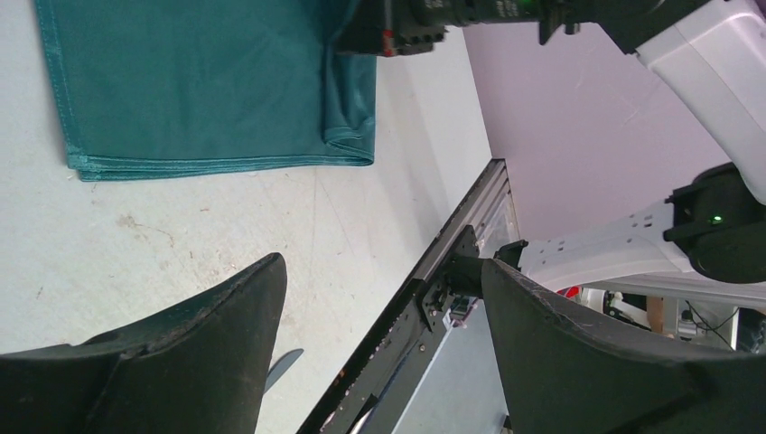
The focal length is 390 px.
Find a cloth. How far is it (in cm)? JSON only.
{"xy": [206, 86], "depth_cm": 31.1}
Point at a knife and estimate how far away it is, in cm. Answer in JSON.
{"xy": [288, 359], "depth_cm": 38.7}
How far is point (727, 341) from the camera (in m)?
0.845
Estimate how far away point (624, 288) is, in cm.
82.1
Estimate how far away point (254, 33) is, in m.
0.345
